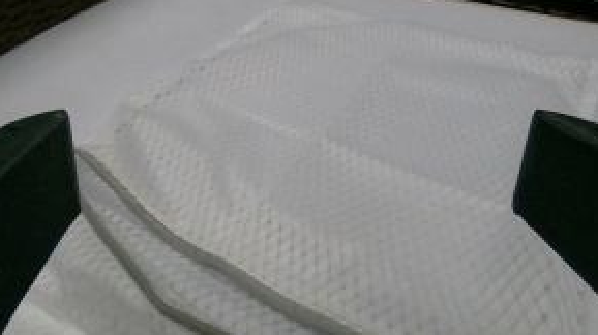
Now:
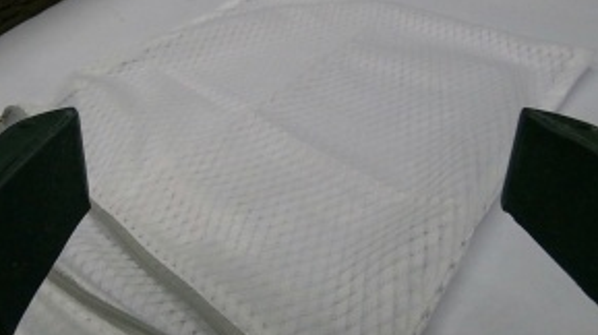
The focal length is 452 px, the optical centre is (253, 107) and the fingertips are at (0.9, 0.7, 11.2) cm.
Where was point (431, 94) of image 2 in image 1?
[482, 108]
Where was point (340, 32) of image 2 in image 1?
[370, 53]
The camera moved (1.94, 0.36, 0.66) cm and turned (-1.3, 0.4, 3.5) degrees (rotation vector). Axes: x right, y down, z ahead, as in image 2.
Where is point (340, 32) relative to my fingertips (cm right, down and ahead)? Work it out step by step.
Same point in image 1: (370, 53)
Lens distortion: small
Corrected for the turn = (370, 53) rotated by (1.3, -0.4, -3.5) degrees = (363, 36)
Parallax in x = 363 − 340 = 23 px
Pixels from centre = 363 − 253 = 110 px
Depth = (focal length × move right − pixels from centre × move ahead) ÷ parallax = (452 × 1.94 − 110 × 0.66) ÷ 23 = (876.88 − 72.6) ÷ 23 = 804.28 ÷ 23 = 35.0 cm
Right of the camera = (x − centre x) × depth ÷ focal length = (340 − 253) × 35.0 ÷ 452 = 6.7 cm
Down from the camera = (y − centre y) × depth ÷ focal length = (32 − 107) × 35.0 ÷ 452 = -5.8 cm
From the fingertips = (right, down, depth) − fingertips = (6.7, -5.8, 35.0) − (0.9, 0.7, 11.2) = (5.8, -6.5, 23.8) cm
Between the fingers? no
